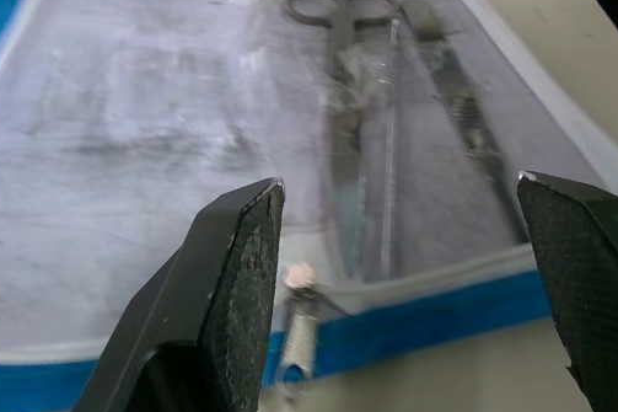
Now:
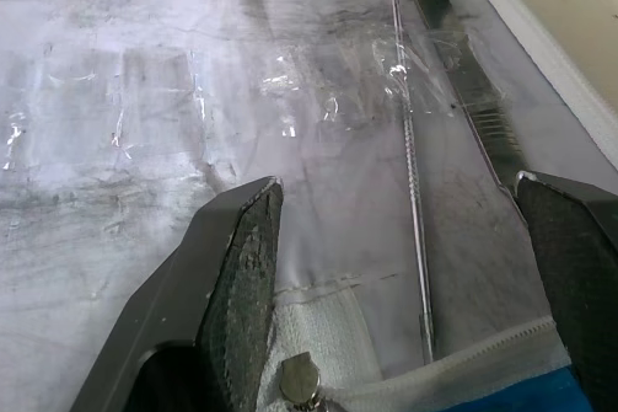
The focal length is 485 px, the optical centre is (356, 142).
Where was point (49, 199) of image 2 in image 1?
[121, 146]
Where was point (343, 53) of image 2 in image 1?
[347, 58]
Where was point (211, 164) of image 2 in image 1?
[241, 128]
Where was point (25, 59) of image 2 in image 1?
[105, 52]
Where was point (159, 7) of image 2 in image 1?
[206, 20]
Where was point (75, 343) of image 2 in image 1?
[137, 239]
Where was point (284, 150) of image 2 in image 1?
[297, 125]
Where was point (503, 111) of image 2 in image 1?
[476, 100]
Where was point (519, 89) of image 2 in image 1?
[493, 86]
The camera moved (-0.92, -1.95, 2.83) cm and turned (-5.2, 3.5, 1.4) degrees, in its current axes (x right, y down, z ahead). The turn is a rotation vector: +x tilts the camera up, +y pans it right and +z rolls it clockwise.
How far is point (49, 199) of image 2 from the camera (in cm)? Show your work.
In image 1: (121, 146)
Lens distortion: small
With the camera's turn undone = (121, 146) rotated by (5.2, -3.5, -1.4) degrees = (82, 108)
Parallax in y = 108 - 199 = -91 px
Pixels from centre = 108 - 142 = -34 px
Depth = (focal length × move down - pixels from centre × move ahead) / parallax = (485 × (-1.95) - (-34) × 2.83) / (-91) = (-945.75 - (-96.22)) / (-91) = -849.53 / (-91) = 9.3 cm
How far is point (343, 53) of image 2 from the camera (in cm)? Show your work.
In image 1: (347, 58)
Lens distortion: small
With the camera's turn undone = (347, 58) rotated by (5.2, -3.5, -1.4) degrees = (314, 12)
Parallax in y = 12 - 53 = -41 px
Pixels from centre = 12 - 142 = -130 px
Depth = (focal length × move down - pixels from centre × move ahead) / parallax = (485 × (-1.95) - (-130) × 2.83) / (-41) = (-945.75 - (-367.9)) / (-41) = -577.85 / (-41) = 14.1 cm
